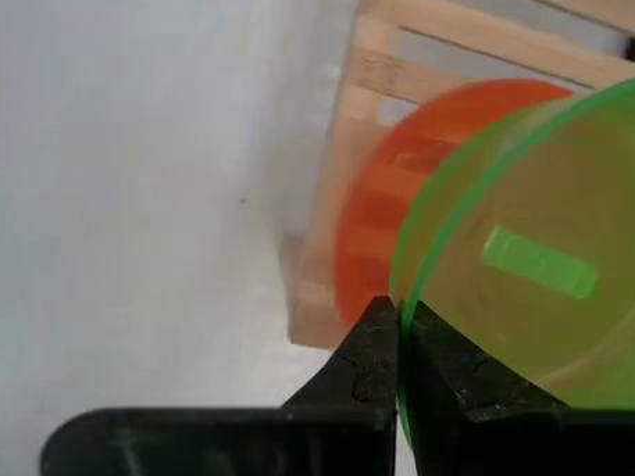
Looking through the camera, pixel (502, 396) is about 59 millimetres away.
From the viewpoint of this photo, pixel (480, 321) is 144 millimetres away.
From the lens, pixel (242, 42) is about 337 millimetres away.
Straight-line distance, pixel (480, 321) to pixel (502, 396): 90 millimetres.
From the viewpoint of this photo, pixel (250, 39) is 337 millimetres away.
